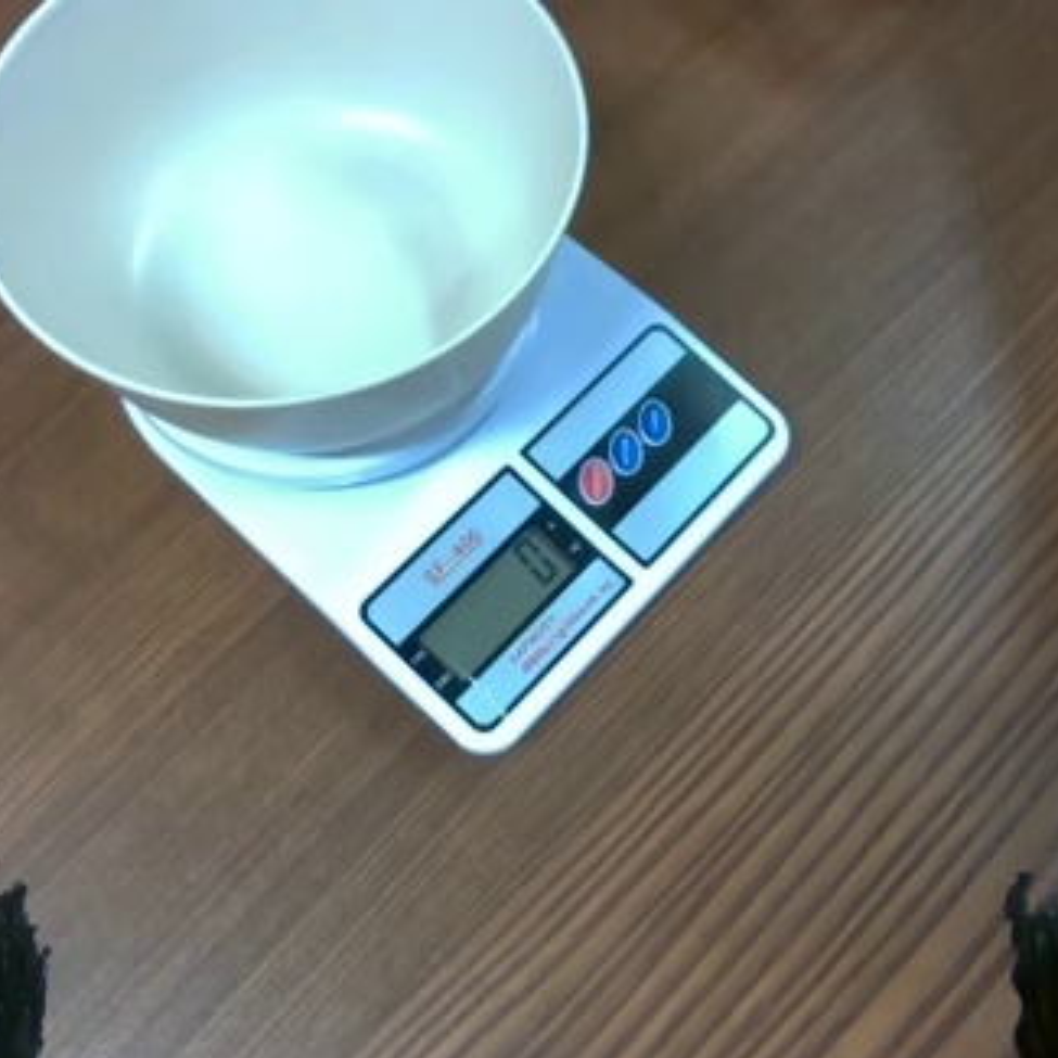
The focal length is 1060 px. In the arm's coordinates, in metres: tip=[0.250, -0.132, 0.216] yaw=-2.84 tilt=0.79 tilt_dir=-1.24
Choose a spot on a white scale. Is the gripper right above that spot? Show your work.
White scale: at (480, 538)
Going straight down, the gripper lands at: (567, 956)
Gap right in the image ~ -0.027 m
Gap up in the image ~ 0.124 m
Image right, in the arm's axes = (cos(yaw), sin(yaw)) = (cos(-2.84), sin(-2.84)) = (-0.955, -0.297)
Image up, in the arm's axes = (-sin(yaw), cos(yaw)) = (0.297, -0.955)
Move = gap right * image right + gap up * image up = -0.027 * (-0.955, -0.297) + 0.124 * (0.297, -0.955) = (0.063, -0.110) m
New position = tip + move = (0.250, -0.132) + (0.063, -0.110) = (0.313, -0.242) m
Distance to move = sqrt(0.063**2 + (-0.110)**2) = 0.127 m
Lined up (within 0.02 m)? 0.127 >= 0.02, so no
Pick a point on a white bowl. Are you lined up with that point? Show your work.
White bowl: at (271, 174)
Going straight down, the gripper lands at: (567, 956)
Gap right in the image ~ -0.097 m
Gap up in the image ~ 0.243 m
Image right, in the arm's axes = (cos(yaw), sin(yaw)) = (cos(-2.84), sin(-2.84)) = (-0.955, -0.297)
Image up, in the arm's axes = (-sin(yaw), cos(yaw)) = (0.297, -0.955)
Move = gap right * image right + gap up * image up = -0.097 * (-0.955, -0.297) + 0.243 * (0.297, -0.955) = (0.165, -0.203) m
New position = tip + move = (0.250, -0.132) + (0.165, -0.203) = (0.415, -0.335) m
Distance to move = sqrt(0.165**2 + (-0.203)**2) = 0.262 m
Lined up (within 0.02 m)? 0.262 >= 0.02, so no
